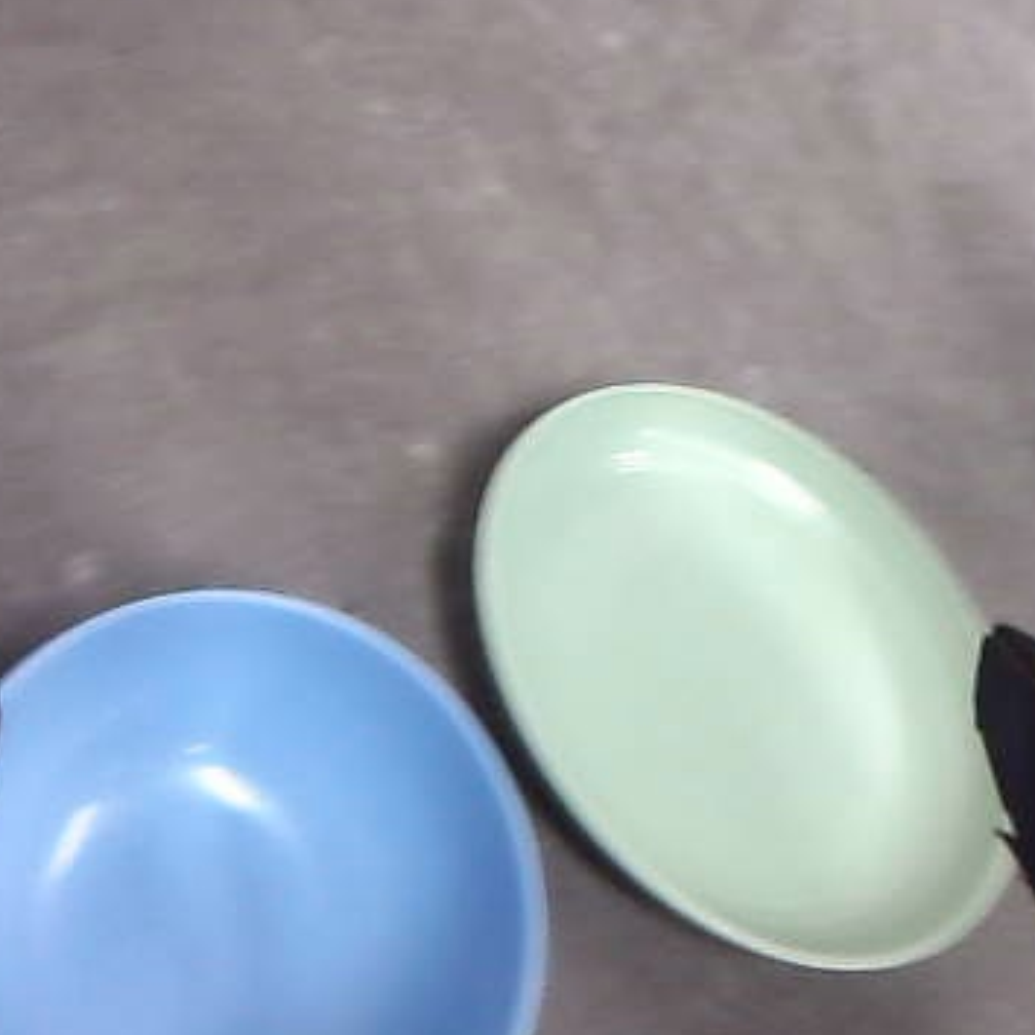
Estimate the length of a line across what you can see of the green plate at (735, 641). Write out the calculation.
Physical span ≈ 19.9 cm
Edge pixels: (568, 403), (933, 950)
Span in the image = √((933 − 568)² + (950 − 403)²) = 658 px
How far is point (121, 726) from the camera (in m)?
0.33
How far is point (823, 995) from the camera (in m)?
0.39
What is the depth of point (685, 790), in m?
0.40
